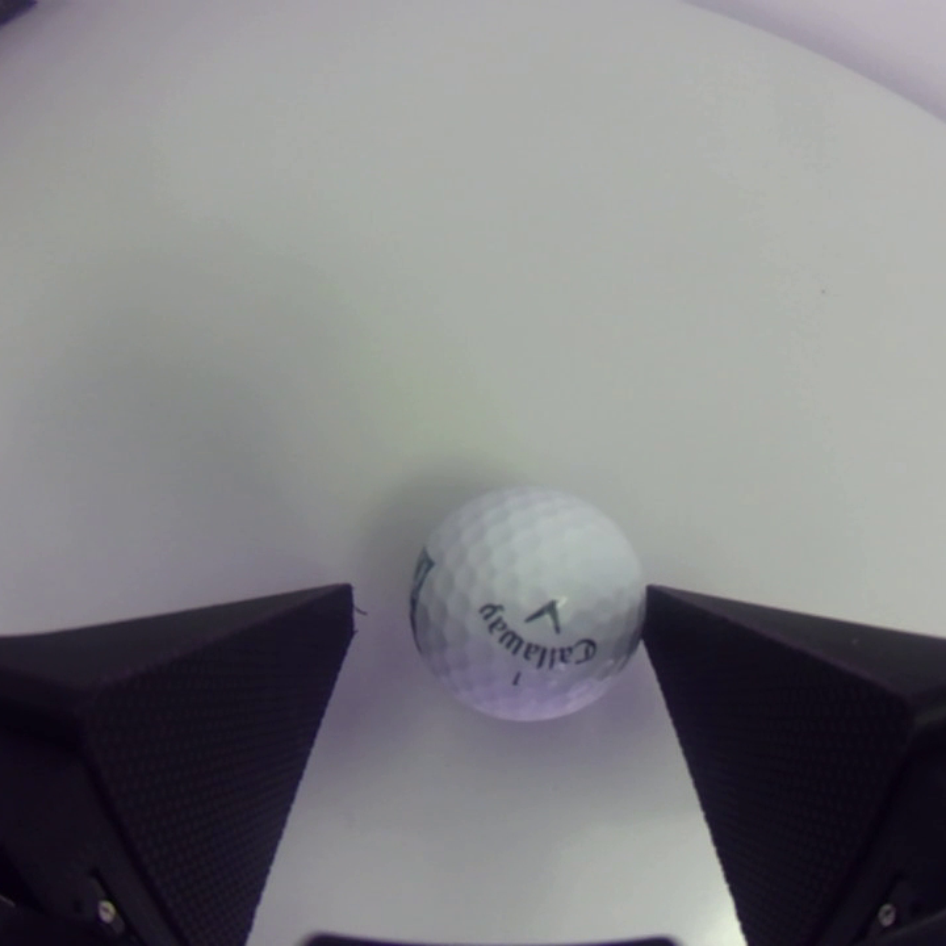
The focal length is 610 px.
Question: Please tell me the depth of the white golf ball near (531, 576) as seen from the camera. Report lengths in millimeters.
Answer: About 103 millimeters.

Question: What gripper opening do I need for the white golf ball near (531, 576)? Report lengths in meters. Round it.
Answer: About 0.04 meters.

